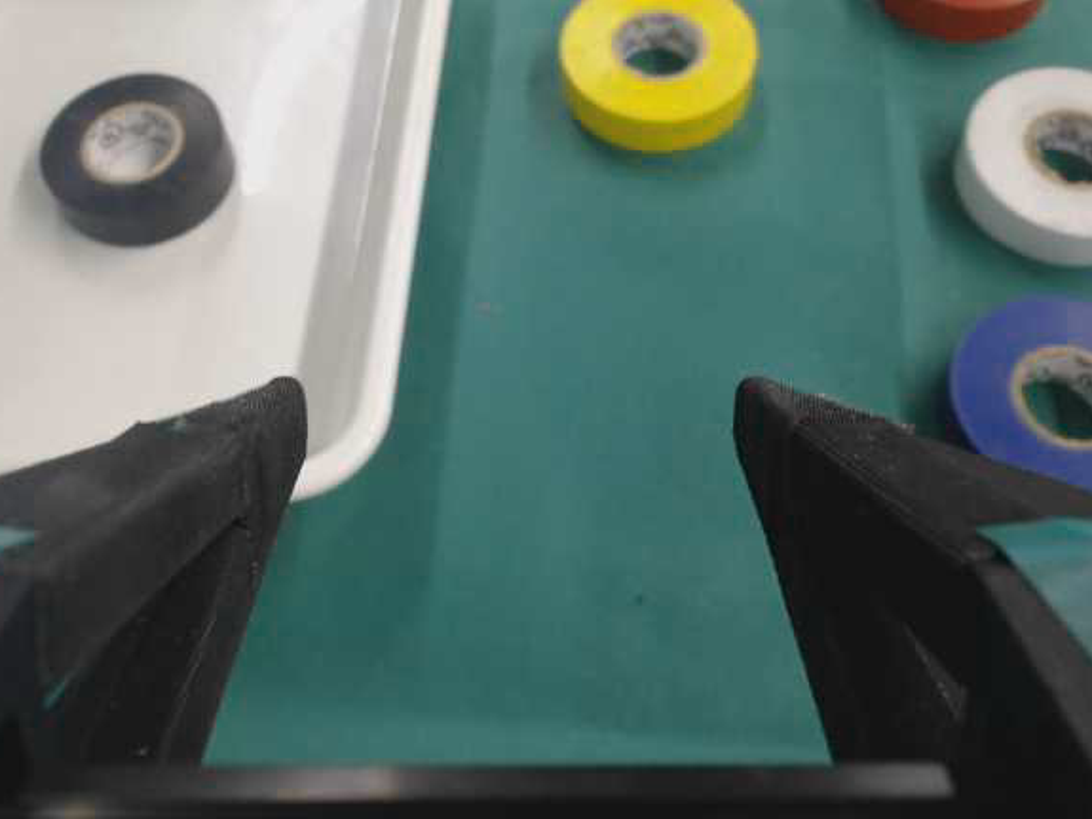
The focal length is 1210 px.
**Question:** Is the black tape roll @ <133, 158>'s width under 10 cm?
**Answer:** Yes.

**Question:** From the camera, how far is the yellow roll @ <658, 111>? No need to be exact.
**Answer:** ~45 cm.

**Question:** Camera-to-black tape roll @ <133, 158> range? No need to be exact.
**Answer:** ~46 cm.

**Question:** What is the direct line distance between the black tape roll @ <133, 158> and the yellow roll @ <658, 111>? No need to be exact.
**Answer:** ~20 cm.

